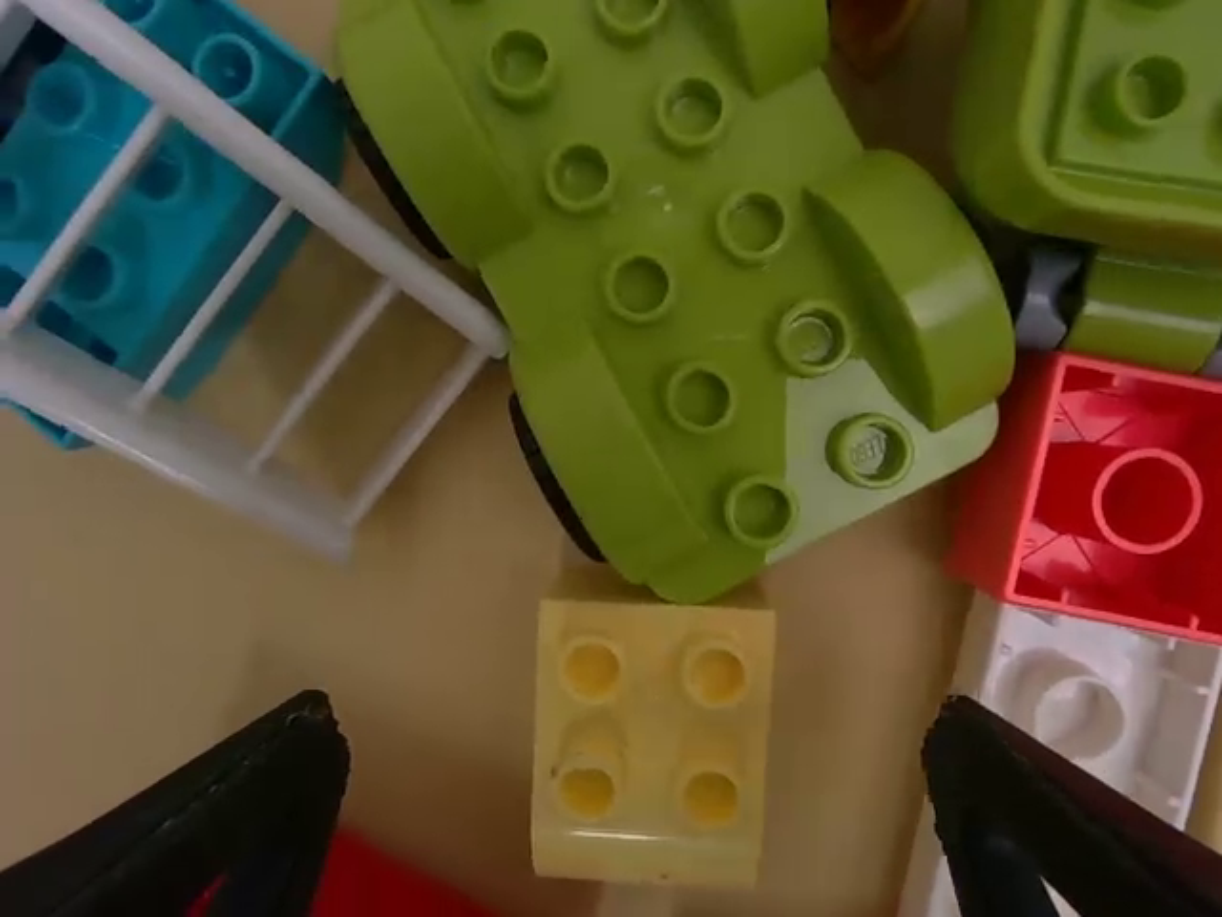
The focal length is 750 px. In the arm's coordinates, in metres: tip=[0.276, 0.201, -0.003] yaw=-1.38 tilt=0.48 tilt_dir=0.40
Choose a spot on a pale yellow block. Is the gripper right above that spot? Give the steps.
Pale yellow block: pixel (652, 740)
Spot straight below the gripper: (637, 716)
Gap right in the image ~ 0.002 m
Gap up in the image ~ -0.004 m
Image right, in the arm's axes = (cos(yaw), sin(yaw)) = (cos(-1.38), sin(-1.38)) = (0.190, -0.982)
Image up, in the arm's axes = (-sin(yaw), cos(yaw)) = (0.982, 0.190)
Move = gap right * image right + gap up * image up = 0.002 * (0.190, -0.982) + (-0.004) * (0.982, 0.190) = (-0.004, -0.003) m
Goal = tip + move = (0.276, 0.201) + (-0.004, -0.003) = (0.272, 0.198) m
Length of the move = sqrt((-0.004)**2 + (-0.003)**2) = 0.005 m
Lined up (within 0.02 m)? 0.005 < 0.02, so yes
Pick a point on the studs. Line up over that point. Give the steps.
Studs: pixel (713, 673)
Spot straight below the gripper: (637, 716)
Gap right in the image ~ 0.010 m
Gap up in the image ~ 0.006 m
Image right, in the arm's axes = (cos(yaw), sin(yaw)) = (cos(-1.38), sin(-1.38)) = (0.190, -0.982)
Image up, in the arm's axes = (-sin(yaw), cos(yaw)) = (0.982, 0.190)
Move = gap right * image right + gap up * image up = 0.010 * (0.190, -0.982) + 0.006 * (0.982, 0.190) = (0.008, -0.009) m
Goal = tip + move = (0.276, 0.201) + (0.008, -0.009) = (0.284, 0.192) m
Length of the move = sqrt(0.008**2 + (-0.009)**2) = 0.012 m
Already lined up (within 0.02 m)? 0.012 < 0.02, so yes
